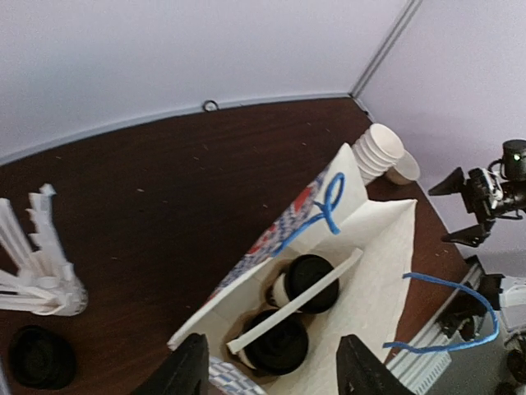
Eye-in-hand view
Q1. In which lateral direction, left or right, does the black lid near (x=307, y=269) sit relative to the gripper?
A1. Right for the black lid near (x=307, y=269).

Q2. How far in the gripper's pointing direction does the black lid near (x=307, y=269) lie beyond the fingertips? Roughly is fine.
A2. Something like 25cm.

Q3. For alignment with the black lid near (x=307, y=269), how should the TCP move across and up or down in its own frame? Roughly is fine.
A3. Go 5cm right and 15cm down.

